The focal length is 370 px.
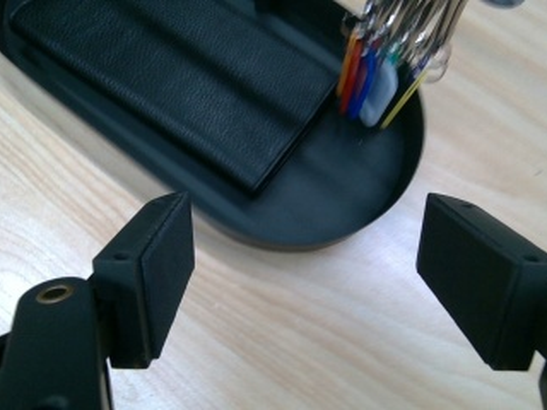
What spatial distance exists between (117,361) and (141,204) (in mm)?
155

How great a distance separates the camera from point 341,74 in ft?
0.73

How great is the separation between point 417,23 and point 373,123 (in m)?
0.07

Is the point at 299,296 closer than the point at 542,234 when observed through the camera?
Yes

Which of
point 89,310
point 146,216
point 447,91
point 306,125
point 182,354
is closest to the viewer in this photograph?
point 89,310

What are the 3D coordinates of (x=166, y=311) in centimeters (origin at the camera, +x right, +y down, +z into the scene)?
(-2.3, 2.3, 8.0)

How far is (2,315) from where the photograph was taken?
0.19m

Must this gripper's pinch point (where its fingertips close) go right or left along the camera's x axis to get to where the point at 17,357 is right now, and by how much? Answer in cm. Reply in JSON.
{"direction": "left", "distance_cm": 4.6}

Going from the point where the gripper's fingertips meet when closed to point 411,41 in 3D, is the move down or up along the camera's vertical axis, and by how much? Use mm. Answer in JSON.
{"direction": "up", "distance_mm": 87}

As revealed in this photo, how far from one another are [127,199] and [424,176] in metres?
0.18

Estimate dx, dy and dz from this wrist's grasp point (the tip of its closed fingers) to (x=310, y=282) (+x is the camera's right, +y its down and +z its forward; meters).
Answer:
(0.011, 0.037, 0.098)

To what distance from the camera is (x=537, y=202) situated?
9.20 inches

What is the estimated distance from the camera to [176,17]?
0.784 ft

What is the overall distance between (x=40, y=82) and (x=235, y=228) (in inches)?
5.93

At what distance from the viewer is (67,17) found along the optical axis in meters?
0.23

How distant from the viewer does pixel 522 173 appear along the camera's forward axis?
0.784ft

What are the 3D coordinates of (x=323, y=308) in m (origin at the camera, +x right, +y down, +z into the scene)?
(0.028, 0.057, 0.206)

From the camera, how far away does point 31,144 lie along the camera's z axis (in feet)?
0.73

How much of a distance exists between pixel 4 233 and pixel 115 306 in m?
0.18

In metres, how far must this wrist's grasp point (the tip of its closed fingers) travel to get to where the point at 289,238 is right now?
0.10

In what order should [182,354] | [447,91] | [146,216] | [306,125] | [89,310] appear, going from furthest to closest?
[447,91] → [306,125] → [182,354] → [146,216] → [89,310]

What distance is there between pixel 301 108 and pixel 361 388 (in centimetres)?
16.1

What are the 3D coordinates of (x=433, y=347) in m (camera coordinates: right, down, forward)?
(0.089, 0.079, 0.204)

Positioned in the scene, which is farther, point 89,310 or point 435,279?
point 435,279

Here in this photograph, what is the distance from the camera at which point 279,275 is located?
0.21 metres

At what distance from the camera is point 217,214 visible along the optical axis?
21.5cm
